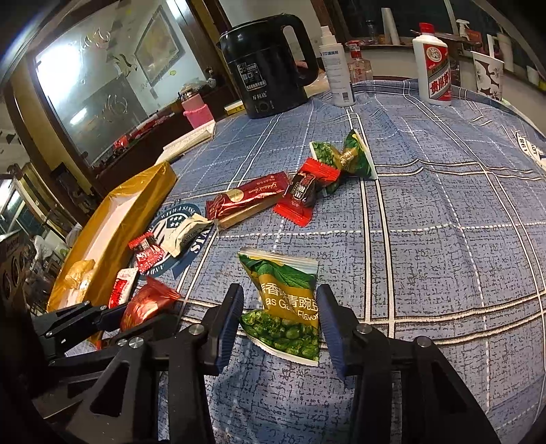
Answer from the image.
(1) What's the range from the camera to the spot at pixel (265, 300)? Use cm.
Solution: The depth is 10.6 centimetres.
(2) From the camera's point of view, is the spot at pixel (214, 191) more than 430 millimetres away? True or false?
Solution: False.
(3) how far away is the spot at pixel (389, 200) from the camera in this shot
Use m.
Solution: Maybe 0.160 metres.
